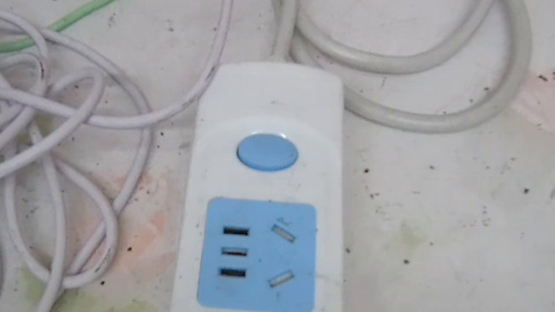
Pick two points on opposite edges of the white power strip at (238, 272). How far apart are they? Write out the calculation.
Physical size ≈ 4.9 cm
Edge pixels: (177, 265), (341, 286)
Size in the image = √((341 − 177)² + (286 − 265)²) = 165 px
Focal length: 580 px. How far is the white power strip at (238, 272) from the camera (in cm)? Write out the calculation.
Distance from the camera = focal length × physical size / size in the image = 580 × 4.9 / 165 = 17.2 cm
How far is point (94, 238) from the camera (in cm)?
20.5
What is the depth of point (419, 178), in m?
0.217
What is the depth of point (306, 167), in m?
0.186
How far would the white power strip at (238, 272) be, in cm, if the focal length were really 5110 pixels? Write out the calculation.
Distance from the camera = focal length × physical size / size in the image = 5110 × 4.9 / 165 = 151.8 cm
